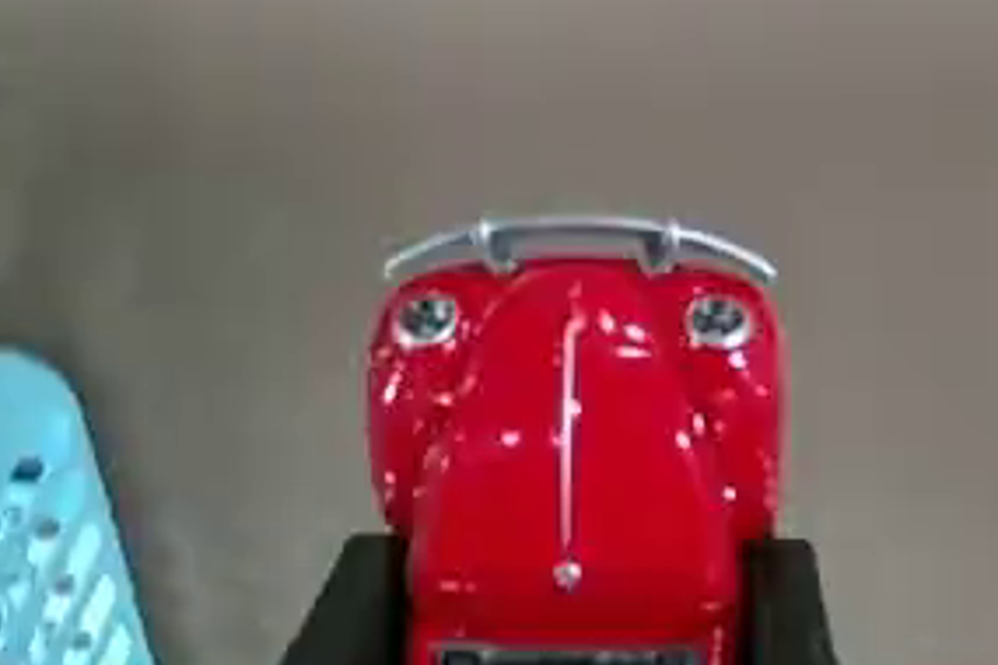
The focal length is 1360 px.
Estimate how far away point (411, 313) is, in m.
0.15
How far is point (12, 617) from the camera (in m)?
0.36
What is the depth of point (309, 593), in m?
0.47
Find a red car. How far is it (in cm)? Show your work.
Location: (576, 372)
Endpoints: (411, 602), (740, 602)
Size in pixels = 740 - 411 = 329 px
True size: about 3.1 cm
Depth = focal length * true size / size in pixels = 1360 * 3.1 / 329 = 12.8 cm
